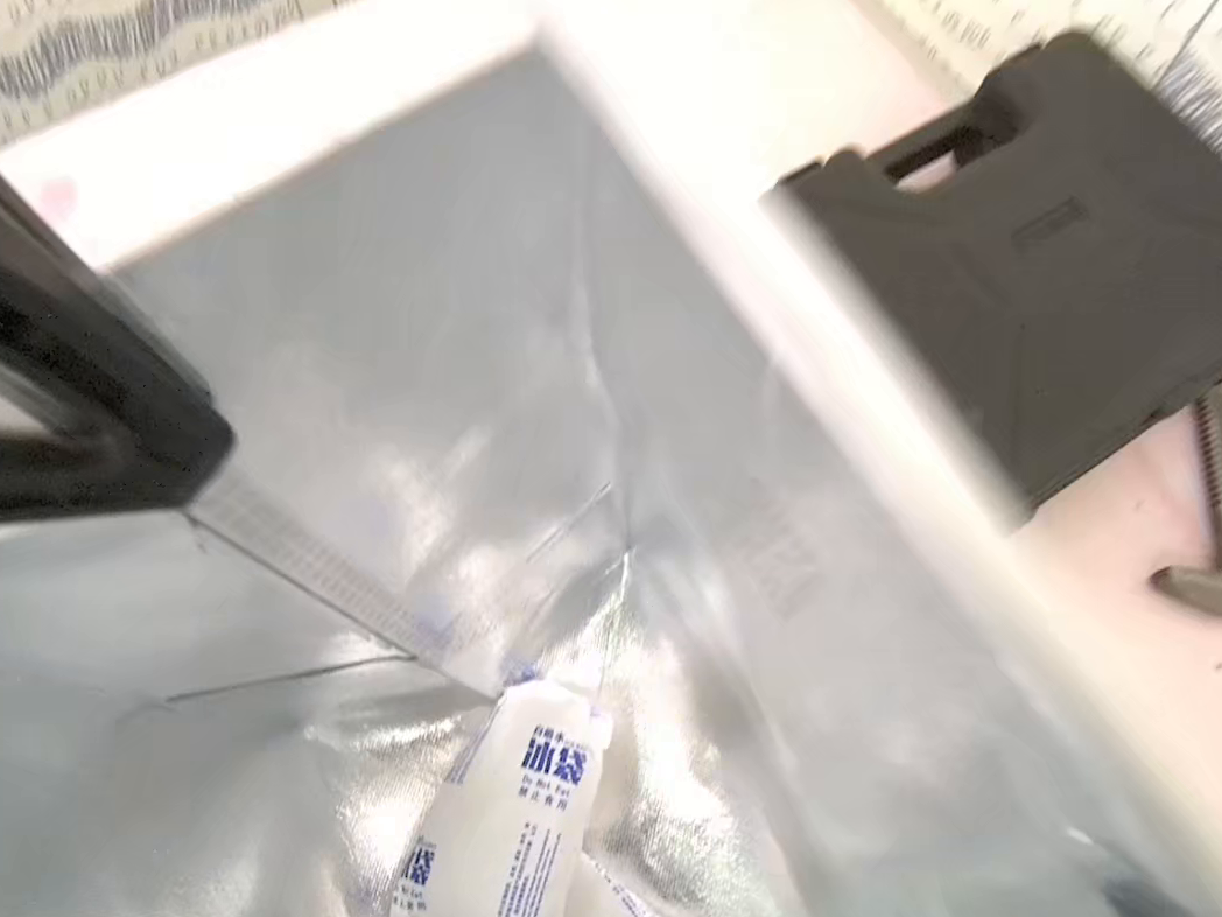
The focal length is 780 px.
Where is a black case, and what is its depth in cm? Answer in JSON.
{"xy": [1084, 280], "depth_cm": 36.7}
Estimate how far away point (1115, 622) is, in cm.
37.8
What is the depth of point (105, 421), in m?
0.102
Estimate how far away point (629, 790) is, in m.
0.345
